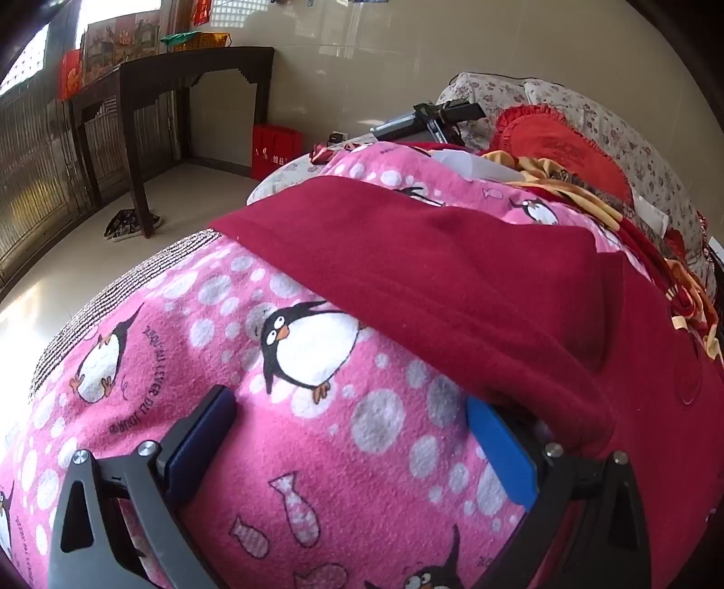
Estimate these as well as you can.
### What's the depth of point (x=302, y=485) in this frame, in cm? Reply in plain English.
Seen from the camera, point (x=302, y=485) lies at a depth of 7.2 centimetres.

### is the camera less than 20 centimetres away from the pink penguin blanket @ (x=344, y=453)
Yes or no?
yes

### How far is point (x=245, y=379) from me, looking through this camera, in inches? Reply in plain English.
Point (x=245, y=379) lies at roughly 4.0 inches from the camera.

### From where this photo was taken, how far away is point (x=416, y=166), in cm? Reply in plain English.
Point (x=416, y=166) is at a depth of 21.1 centimetres.

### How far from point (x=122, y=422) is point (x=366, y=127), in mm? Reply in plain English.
Point (x=122, y=422) lies at a distance from point (x=366, y=127) of about 1300 millimetres.

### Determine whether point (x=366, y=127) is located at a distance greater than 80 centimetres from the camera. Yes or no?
yes

